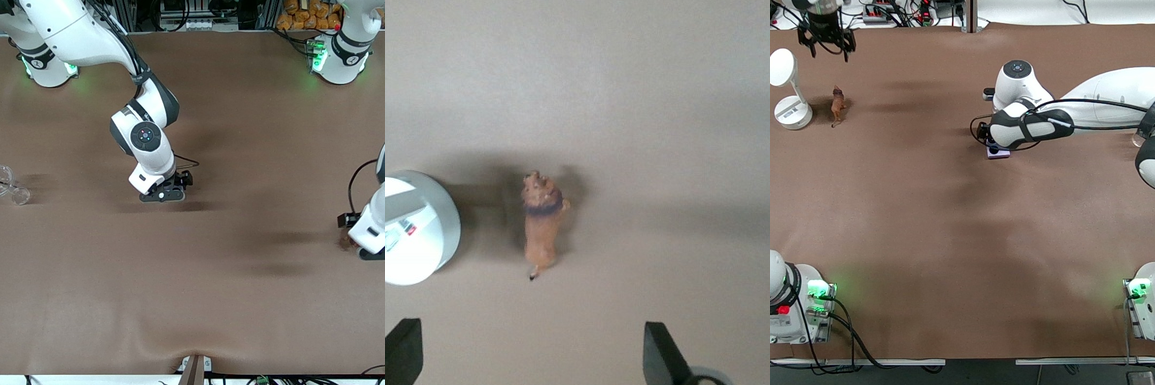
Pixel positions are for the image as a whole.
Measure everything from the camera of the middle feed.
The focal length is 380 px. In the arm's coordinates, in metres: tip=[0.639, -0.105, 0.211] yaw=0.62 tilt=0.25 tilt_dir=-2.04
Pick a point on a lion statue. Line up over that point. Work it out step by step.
Lion statue: at (540, 221)
Where the gripper would land: (596, 220)
Error right in the picture ≈ -0.038 m
Error up in the picture ≈ 0.015 m
Picture right, in the arm's axes = (cos(yaw), sin(yaw)) = (cos(0.62), sin(0.62)) = (0.814, 0.581)
Picture up, in the arm's axes = (-sin(yaw), cos(yaw)) = (-0.581, 0.814)
Move = error right × picture right + error up × picture up = -0.038 × (0.814, 0.581) + 0.015 × (-0.581, 0.814) = (-0.040, -0.010) m
Target = tip + move = (0.639, -0.105) + (-0.040, -0.010) = (0.599, -0.115) m
Distance to move = √((-0.040)² + (-0.010)²) = 0.041 m
Lined up before the move (within 0.02 m)? 0.041 ≥ 0.02, so no
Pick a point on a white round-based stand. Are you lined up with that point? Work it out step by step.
White round-based stand: at (403, 229)
Where the gripper would land: (596, 220)
Error right in the picture ≈ -0.201 m
Error up in the picture ≈ -0.011 m
Picture right, in the arm's axes = (cos(yaw), sin(yaw)) = (cos(0.62), sin(0.62)) = (0.814, 0.581)
Picture up, in the arm's axes = (-sin(yaw), cos(yaw)) = (-0.581, 0.814)
Move = error right × picture right + error up × picture up = -0.201 × (0.814, 0.581) + (-0.011) × (-0.581, 0.814) = (-0.157, -0.126) m
Target = tip + move = (0.639, -0.105) + (-0.157, -0.126) = (0.482, -0.231) m
Distance to move = √((-0.157)² + (-0.126)²) = 0.201 m
Lined up (within 0.02 m)? 0.201 ≥ 0.02, so no
